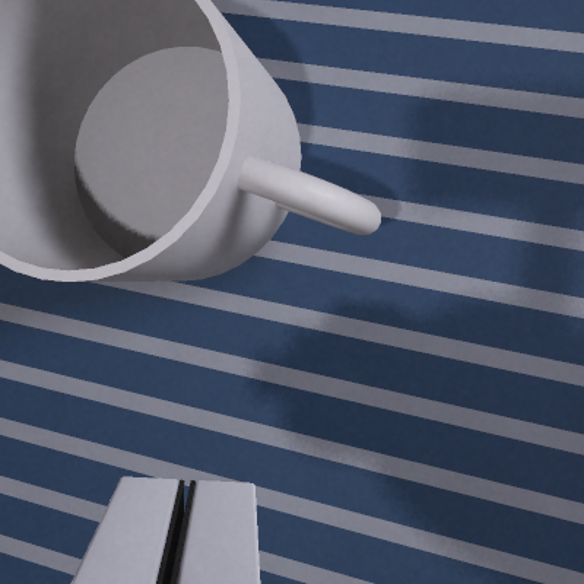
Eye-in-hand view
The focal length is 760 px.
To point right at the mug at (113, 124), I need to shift 0.050 metres left and 0.045 metres up.
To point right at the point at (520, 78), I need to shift 0.097 metres right and 0.063 metres up.
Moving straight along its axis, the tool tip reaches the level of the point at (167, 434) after 0.162 metres.
